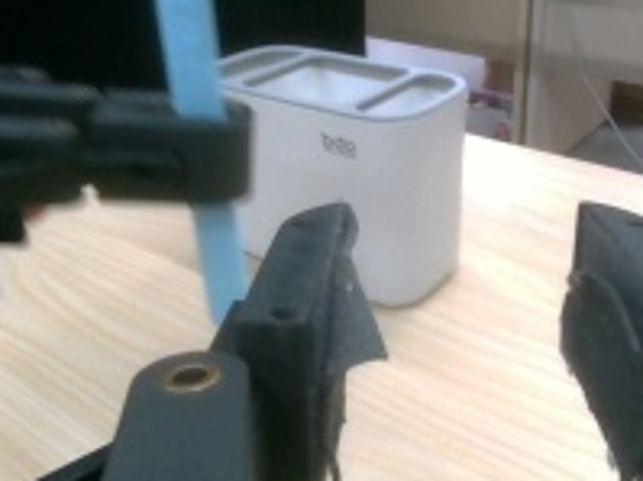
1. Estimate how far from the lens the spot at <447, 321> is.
The depth is 36.4 cm.
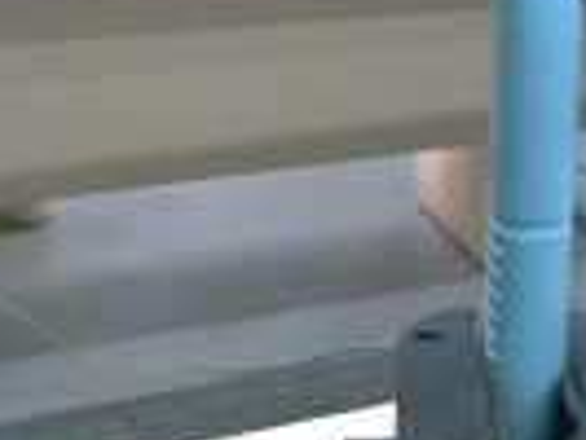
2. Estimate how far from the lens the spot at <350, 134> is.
The depth is 155.3 cm.
